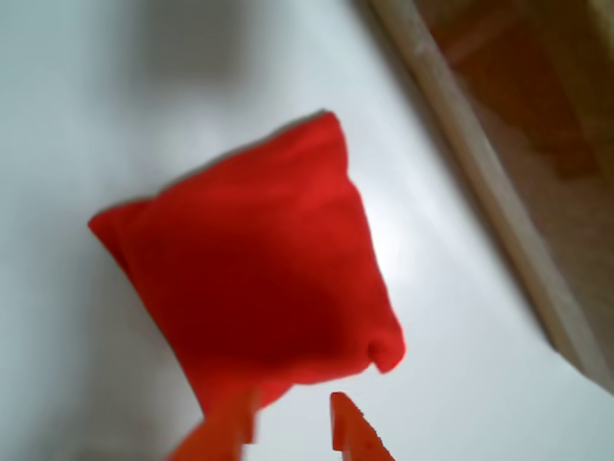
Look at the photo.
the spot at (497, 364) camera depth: 148 millimetres
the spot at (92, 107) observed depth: 116 millimetres
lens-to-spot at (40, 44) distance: 110 millimetres
